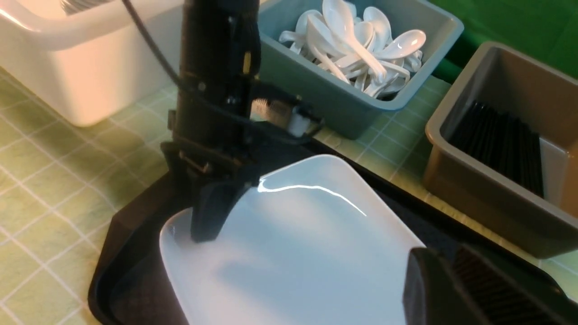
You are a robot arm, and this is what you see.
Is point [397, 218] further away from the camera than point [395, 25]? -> No
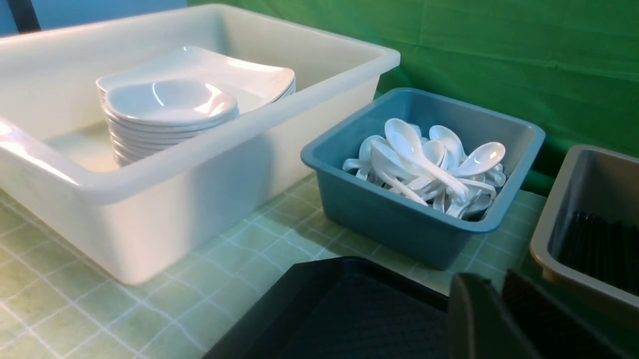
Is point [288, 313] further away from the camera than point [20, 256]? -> No
